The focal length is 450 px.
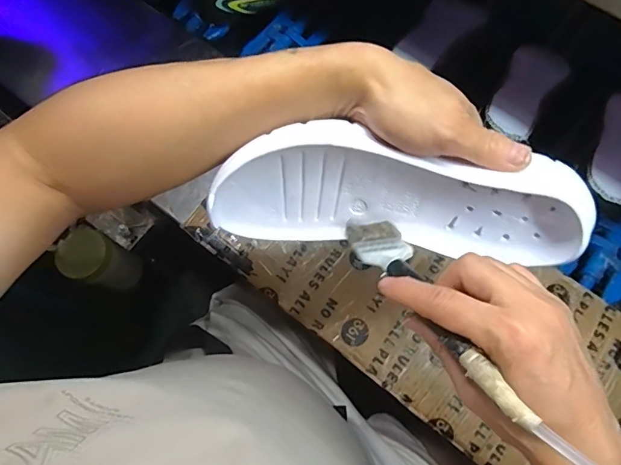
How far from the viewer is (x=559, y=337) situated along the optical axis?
0.791 feet

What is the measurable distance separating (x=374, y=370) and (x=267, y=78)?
14.88 inches

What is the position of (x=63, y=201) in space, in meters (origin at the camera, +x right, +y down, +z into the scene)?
(-0.168, -0.021, 0.306)

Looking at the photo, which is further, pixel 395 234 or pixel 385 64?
pixel 395 234

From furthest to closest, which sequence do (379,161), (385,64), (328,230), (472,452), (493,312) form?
(472,452) → (328,230) → (379,161) → (385,64) → (493,312)

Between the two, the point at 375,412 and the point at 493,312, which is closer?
the point at 493,312

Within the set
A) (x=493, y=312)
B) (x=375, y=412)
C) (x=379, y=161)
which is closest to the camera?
(x=493, y=312)

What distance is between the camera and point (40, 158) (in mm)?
293

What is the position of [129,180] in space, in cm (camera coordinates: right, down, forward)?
(-12.8, -3.7, 31.8)

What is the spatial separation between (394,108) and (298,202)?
0.112 metres

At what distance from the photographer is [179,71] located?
30.4cm

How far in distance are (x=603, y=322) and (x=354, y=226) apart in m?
0.400

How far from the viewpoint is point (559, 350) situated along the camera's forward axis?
239 mm

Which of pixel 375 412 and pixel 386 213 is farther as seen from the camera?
pixel 375 412

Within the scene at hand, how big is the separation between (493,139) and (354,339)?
332 mm

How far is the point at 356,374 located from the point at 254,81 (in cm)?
55.6

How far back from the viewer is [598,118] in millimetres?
598

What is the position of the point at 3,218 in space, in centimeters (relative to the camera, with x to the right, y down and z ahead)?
(-18.8, -0.9, 27.6)

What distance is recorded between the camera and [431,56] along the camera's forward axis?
0.617 m

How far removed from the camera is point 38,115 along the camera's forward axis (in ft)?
0.998

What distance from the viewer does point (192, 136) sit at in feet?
1.011

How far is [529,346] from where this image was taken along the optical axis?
23.6 centimetres

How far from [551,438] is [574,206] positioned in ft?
0.509
